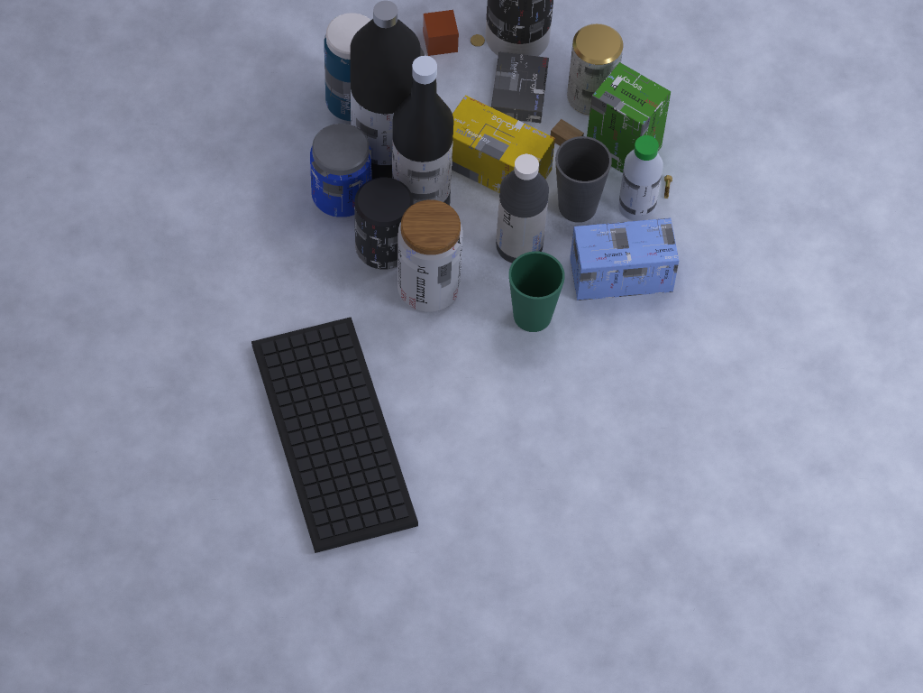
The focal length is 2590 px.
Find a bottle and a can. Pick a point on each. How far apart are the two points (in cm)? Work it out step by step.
Bottle: at (380, 80), depth ≈ 319.7 cm
Can: at (591, 62), depth ≈ 335.3 cm
Offset in the image plane ≈ 27.2 cm
Depth offset = 335.3 − 319.7 = 15.6 cm
Distance = √(offset in the image plane² + depth offset²) = √(27.2² + 15.6²) = 31.4 cm
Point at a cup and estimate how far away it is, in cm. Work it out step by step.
Location: (534, 289)
Edge pixels: (519, 326), (544, 253)
Size in the image = √((544 − 519)² + (326 − 253)²) = 77 px
Actual size ≈ 10.2 cm
Distance from the camera = focal length × actual size ÷ size in the image = 2590 × 10.2 ÷ 77 = 343.1 cm
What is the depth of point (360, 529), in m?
3.124
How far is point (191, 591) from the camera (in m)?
3.093
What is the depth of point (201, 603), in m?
3.086
